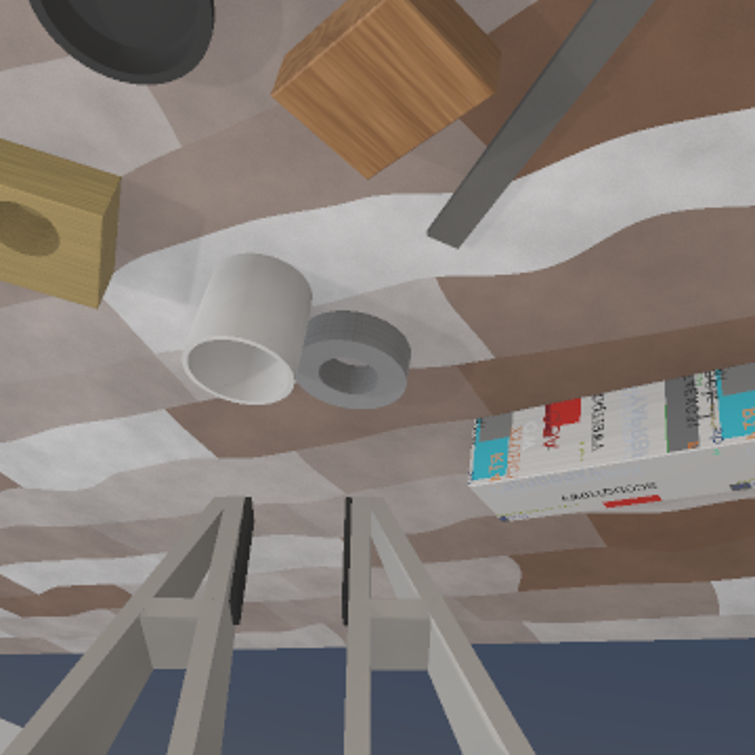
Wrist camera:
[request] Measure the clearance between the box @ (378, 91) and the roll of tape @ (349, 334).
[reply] about 11 cm
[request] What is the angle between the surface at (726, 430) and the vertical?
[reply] about 0°
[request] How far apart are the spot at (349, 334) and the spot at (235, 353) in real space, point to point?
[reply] about 6 cm
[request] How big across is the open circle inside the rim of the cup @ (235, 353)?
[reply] about 5 cm
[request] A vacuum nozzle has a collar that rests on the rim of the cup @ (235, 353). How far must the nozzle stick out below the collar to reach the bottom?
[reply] about 5 cm
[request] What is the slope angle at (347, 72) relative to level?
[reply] about 0°
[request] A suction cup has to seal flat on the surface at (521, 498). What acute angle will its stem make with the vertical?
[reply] about 0°
